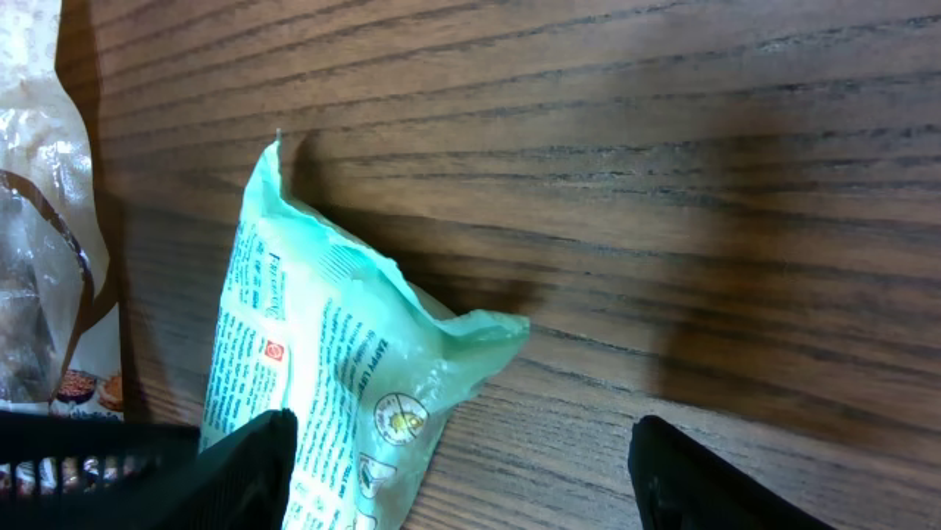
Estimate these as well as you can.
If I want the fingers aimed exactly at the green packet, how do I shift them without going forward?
Move 29 millimeters left and 8 millimeters up to align with the green packet.
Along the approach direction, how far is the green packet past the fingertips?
About 20 millimeters.
